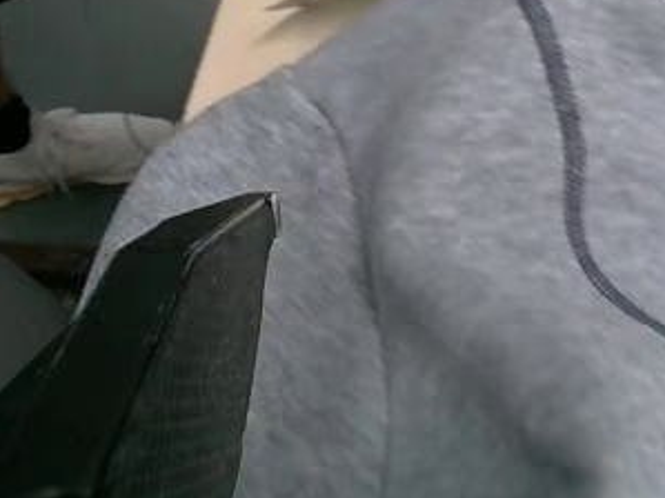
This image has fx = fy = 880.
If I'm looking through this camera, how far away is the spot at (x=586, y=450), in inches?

Along the camera's viewing axis, the spot at (x=586, y=450) is 6.6 in out.

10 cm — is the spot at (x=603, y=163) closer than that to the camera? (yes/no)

no

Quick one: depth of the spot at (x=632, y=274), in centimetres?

The spot at (x=632, y=274) lies at roughly 20.7 cm from the camera.

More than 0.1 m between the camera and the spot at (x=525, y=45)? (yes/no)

yes

